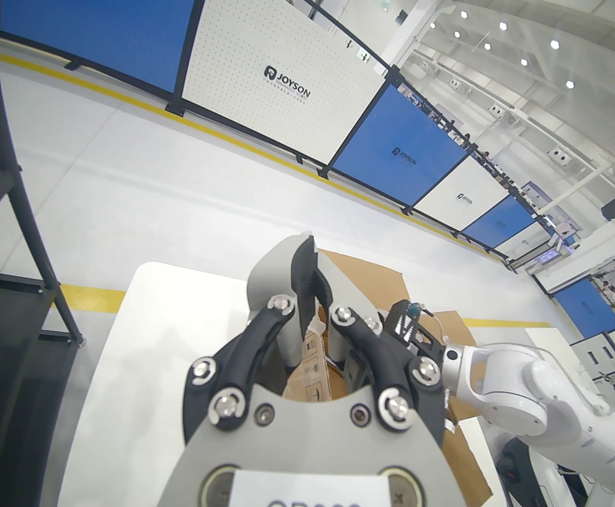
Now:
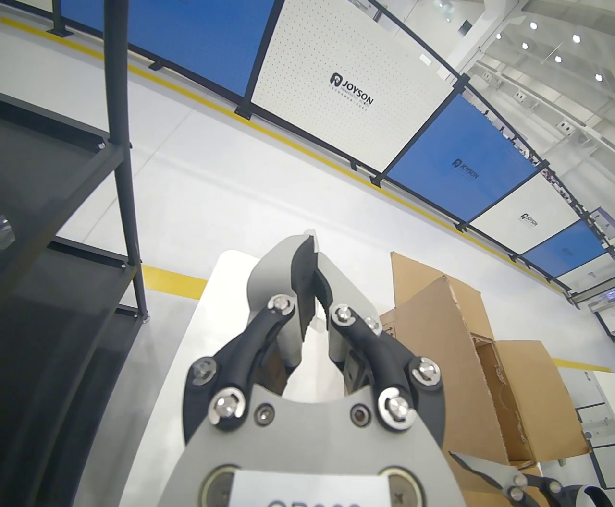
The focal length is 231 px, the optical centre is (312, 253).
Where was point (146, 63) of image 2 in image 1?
[61, 62]
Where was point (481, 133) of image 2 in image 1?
[414, 122]
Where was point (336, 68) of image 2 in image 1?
[268, 61]
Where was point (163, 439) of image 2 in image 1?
[88, 458]
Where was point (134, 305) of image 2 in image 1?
[65, 330]
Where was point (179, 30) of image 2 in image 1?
[94, 24]
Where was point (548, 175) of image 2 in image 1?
[478, 157]
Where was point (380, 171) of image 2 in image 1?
[326, 163]
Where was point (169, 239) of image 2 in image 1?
[100, 254]
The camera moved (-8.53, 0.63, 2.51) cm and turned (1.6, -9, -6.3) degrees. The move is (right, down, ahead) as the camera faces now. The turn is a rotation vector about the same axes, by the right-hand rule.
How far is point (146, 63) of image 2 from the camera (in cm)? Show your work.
In image 1: (61, 62)
Lens distortion: too large to triangulate
Depth by eye ≈ 174.3 cm
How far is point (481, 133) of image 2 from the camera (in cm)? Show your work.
In image 1: (414, 122)
Lens distortion: too large to triangulate
Depth by eye ≈ 203.6 cm
